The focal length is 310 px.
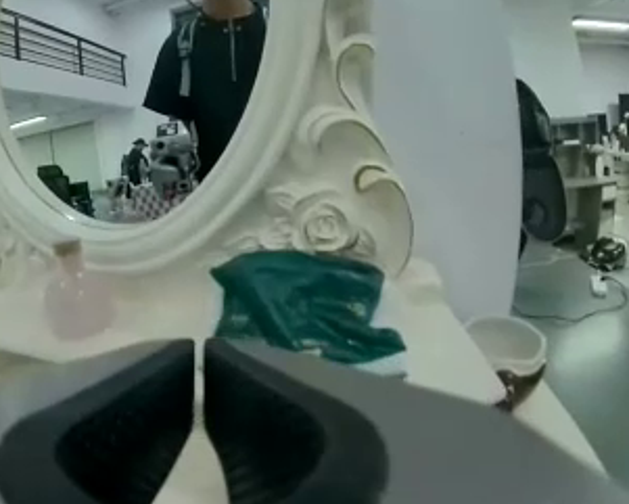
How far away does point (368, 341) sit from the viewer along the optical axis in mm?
245

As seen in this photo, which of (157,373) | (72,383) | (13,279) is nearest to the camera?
(72,383)

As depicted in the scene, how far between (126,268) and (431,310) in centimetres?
33.3

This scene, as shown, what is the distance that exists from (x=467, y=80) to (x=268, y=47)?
209mm

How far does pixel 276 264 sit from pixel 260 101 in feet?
0.489

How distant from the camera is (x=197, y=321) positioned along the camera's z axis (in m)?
0.327

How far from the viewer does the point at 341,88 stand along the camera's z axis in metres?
0.273

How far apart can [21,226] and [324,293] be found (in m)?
0.395

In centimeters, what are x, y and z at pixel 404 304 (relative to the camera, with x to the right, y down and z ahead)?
(7.4, 4.3, 27.7)

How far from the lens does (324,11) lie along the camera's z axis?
240 mm

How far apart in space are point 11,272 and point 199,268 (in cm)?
32.3

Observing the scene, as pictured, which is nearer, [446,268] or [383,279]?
[383,279]

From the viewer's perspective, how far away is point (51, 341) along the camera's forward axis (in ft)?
0.862

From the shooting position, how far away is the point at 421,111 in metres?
0.305

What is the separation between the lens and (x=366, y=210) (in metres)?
0.312

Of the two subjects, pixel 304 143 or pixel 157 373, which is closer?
pixel 157 373

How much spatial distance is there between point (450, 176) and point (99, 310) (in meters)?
0.400

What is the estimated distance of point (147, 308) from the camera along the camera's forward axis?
1.111 ft

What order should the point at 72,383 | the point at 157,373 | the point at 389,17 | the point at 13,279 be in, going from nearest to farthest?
the point at 72,383
the point at 157,373
the point at 389,17
the point at 13,279

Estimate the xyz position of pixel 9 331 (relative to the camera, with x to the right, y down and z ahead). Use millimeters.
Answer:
(-344, 120, 263)

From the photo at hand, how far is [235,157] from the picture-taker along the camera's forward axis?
0.284 m

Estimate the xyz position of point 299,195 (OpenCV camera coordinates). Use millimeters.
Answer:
(-13, -53, 302)

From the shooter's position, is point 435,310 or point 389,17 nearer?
point 389,17
